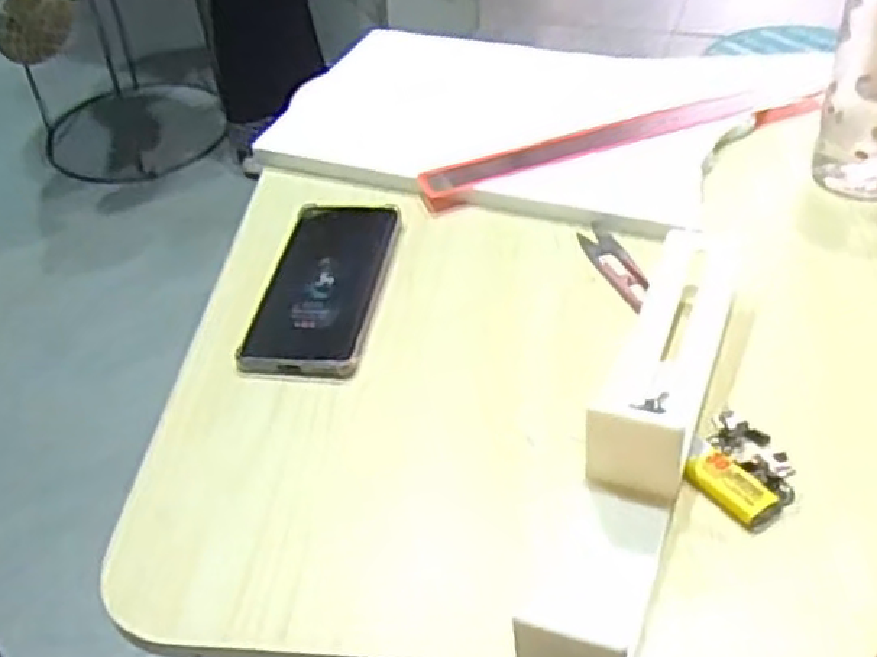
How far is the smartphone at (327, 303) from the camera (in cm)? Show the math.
Edge pixels: (346, 206), (292, 375)
Physical size parallel to the image plane ≈ 11.9 cm
Apparent size = √((346 − 292)² + (375 − 206)²) = 177 px
Focal length ≈ 960 px
Depth = focal length × physical size ÷ apparent size = 960 × 11.9 ÷ 177 = 64.5 cm
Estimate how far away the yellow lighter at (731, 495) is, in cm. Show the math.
Edge pixels: (693, 456), (770, 520)
Physical size parallel to the image plane ≈ 5.2 cm
Apparent size = √((770 − 693)² + (520 − 456)²) = 100 px
Depth = focal length × physical size ÷ apparent size = 960 × 5.2 ÷ 100 = 49.9 cm
